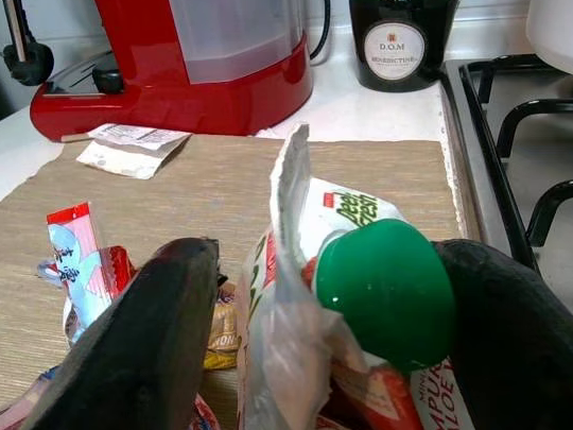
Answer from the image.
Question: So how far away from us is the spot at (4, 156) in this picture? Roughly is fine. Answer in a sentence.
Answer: I'd estimate 390 mm.

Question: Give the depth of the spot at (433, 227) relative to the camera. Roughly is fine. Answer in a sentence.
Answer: It's 240 mm away.

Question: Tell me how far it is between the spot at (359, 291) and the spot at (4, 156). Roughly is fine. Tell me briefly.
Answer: Estimated: 422 mm.

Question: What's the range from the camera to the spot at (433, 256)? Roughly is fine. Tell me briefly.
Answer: Looks like 78 mm.

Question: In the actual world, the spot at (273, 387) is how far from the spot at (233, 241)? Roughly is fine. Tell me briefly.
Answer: roughly 185 mm

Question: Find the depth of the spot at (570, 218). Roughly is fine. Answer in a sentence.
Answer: It's about 211 mm away.

